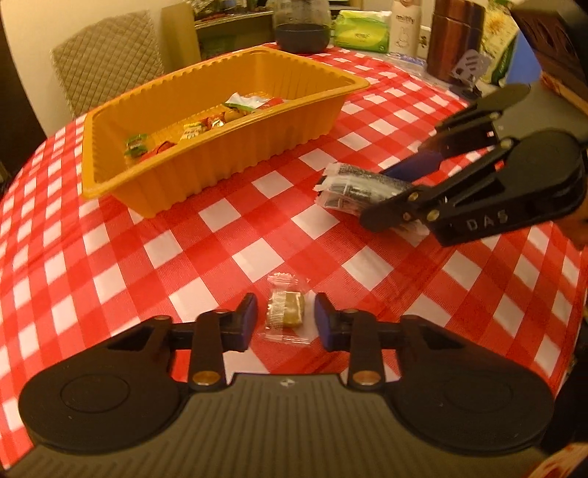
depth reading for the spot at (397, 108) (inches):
12.9
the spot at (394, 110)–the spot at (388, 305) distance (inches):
10.9
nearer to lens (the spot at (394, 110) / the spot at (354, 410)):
spot at (354, 410)
